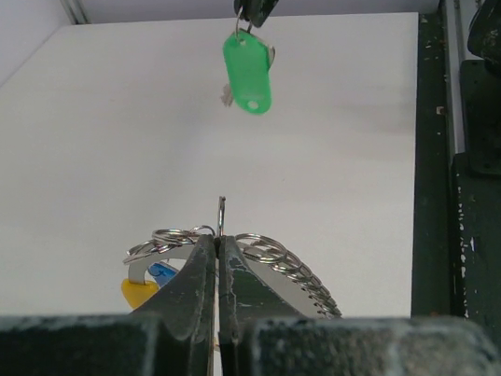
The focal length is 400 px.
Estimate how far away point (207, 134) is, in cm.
53.5
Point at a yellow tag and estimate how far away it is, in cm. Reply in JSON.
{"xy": [136, 292], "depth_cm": 17.9}
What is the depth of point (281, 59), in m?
0.61
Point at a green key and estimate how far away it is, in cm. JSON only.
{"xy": [245, 52], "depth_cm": 18.5}
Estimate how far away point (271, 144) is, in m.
0.50
